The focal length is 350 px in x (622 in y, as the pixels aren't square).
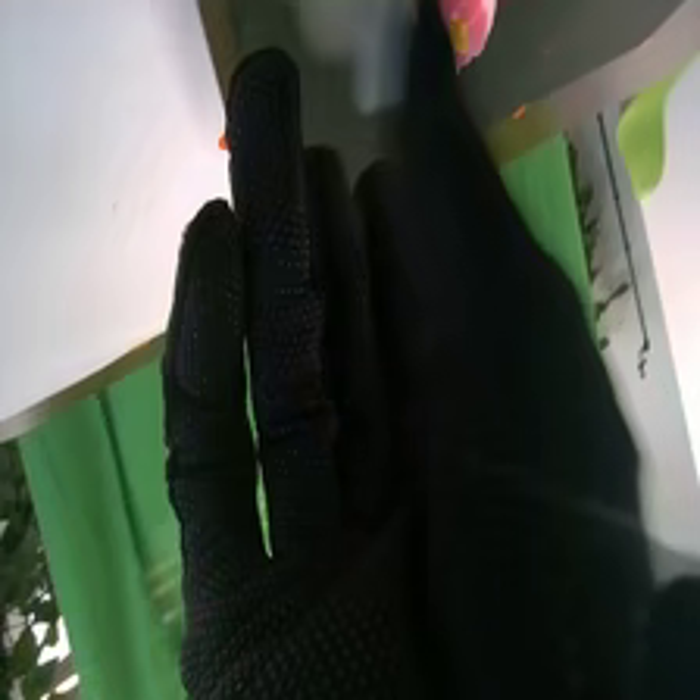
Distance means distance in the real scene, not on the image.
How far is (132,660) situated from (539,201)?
1.660m

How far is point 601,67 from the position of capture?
0.373 metres

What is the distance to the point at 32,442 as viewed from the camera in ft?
3.713

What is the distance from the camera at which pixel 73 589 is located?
1130mm

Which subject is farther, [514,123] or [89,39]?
[514,123]

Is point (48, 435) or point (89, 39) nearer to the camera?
point (89, 39)

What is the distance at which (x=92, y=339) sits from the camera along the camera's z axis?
29.6 centimetres

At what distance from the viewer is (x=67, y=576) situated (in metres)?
1.129

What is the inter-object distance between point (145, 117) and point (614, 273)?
3.458 meters

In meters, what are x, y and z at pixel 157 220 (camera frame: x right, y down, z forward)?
(-0.119, -0.044, 0.213)

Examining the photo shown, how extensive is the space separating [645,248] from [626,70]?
9.622 feet

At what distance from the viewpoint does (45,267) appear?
19.7 centimetres

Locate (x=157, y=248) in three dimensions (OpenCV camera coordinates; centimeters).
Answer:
(-13.2, -3.8, 23.7)

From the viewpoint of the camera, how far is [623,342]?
2.847m

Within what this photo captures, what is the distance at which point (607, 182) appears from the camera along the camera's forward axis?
274.7cm

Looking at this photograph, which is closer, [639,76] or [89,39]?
[89,39]

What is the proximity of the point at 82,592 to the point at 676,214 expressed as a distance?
11.959 feet

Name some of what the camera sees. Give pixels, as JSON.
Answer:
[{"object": "pink bloom", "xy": [470, 23]}]
